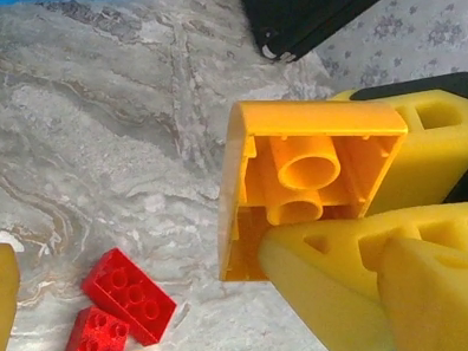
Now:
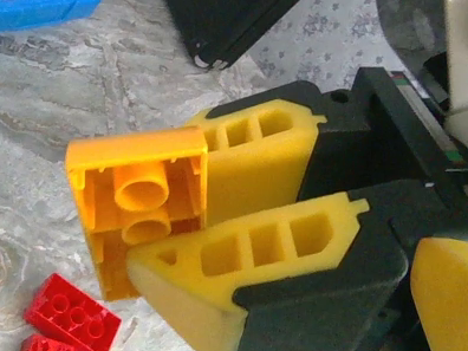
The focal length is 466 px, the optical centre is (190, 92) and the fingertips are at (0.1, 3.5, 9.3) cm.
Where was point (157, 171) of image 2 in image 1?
[331, 149]
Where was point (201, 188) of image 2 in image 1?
[381, 172]
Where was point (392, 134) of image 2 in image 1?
out of view
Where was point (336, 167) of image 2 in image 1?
out of view
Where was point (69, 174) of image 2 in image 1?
[246, 138]
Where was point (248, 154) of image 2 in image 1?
[408, 147]
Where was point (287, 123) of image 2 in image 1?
[454, 117]
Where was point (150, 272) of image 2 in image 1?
[296, 257]
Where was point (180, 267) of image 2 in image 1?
[334, 256]
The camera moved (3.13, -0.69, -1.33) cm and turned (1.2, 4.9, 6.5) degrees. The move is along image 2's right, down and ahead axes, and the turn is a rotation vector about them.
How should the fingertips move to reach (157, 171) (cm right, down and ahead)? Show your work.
Match in image 1: (331, 149)
Lens distortion: small
Corrected for the turn = (331, 149) rotated by (-1.2, -4.9, -6.5) degrees = (295, 144)
Disparity in x = 295 - 157 = 138 px
Pixels from centre = 295 - 190 = 105 px
Depth = (focal length · move right - pixels from centre · move ahead) / disparity = (466 · 3.13 - 105 · (-1.33)) / 138 = (1458.58 - (-139.65)) / 138 = 1598.23 / 138 = 11.6 cm
Right of the camera = (x - centre x) · depth / focal length = (157 - 190) · 11.6 / 466 = -0.8 cm
Down from the camera = (y - centre y) · depth / focal length = (171 - 92) · 11.6 / 466 = 2.0 cm
From the fingertips = (right, down, depth) - fingertips = (-0.8, 2.0, 11.6) - (0.1, 3.5, 9.3) = (-0.9, -1.5, 2.3) cm
Between the fingers? no
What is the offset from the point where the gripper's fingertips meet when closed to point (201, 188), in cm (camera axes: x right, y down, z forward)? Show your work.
Match in image 1: (381, 172)
Lens distortion: small
Corrected for the turn = (381, 172) rotated by (-1.2, -4.9, -6.5) degrees = (345, 160)
Disparity in x = 345 - 201 = 144 px
Pixels from centre = 345 - 190 = 155 px
Depth = (focal length · move right - pixels from centre · move ahead) / disparity = (466 · 3.13 - 155 · (-1.33)) / 144 = (1458.58 - (-206.15)) / 144 = 1664.73 / 144 = 11.6 cm
Right of the camera = (x - centre x) · depth / focal length = (201 - 190) · 11.6 / 466 = 0.3 cm
Down from the camera = (y - centre y) · depth / focal length = (188 - 92) · 11.6 / 466 = 2.4 cm
From the fingertips = (right, down, depth) - fingertips = (0.3, 2.4, 11.6) - (0.1, 3.5, 9.3) = (0.2, -1.1, 2.3) cm
Between the fingers? no
